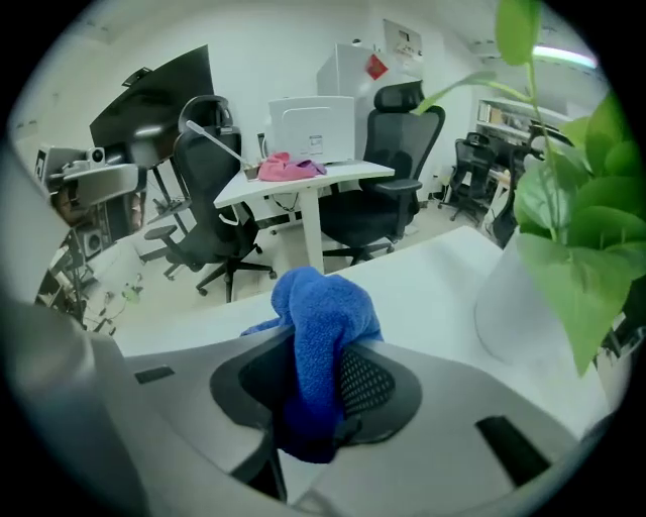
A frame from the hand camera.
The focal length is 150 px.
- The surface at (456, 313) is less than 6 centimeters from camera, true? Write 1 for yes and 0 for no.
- 0
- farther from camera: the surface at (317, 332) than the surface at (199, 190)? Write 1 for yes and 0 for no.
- 0
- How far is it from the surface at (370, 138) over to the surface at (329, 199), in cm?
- About 51.0 centimeters
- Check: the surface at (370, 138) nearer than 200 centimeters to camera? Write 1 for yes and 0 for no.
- 1
